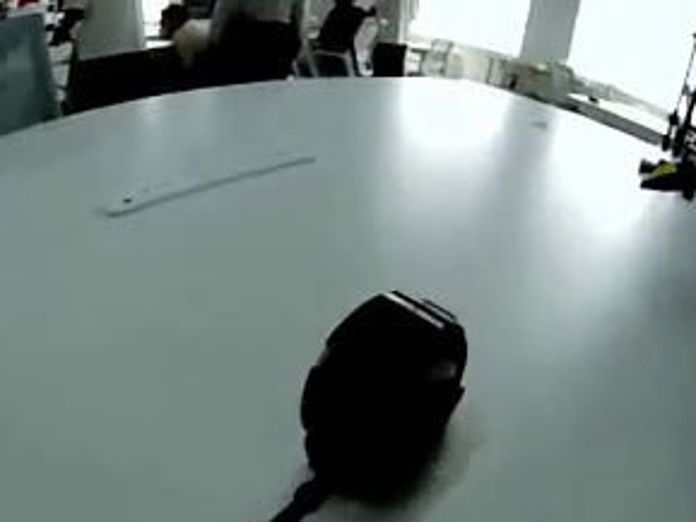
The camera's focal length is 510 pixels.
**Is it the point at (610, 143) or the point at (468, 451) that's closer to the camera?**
The point at (468, 451)

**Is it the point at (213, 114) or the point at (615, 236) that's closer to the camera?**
The point at (615, 236)

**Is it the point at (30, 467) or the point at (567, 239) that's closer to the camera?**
The point at (30, 467)

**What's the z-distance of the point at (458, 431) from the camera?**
Approx. 10.7 inches

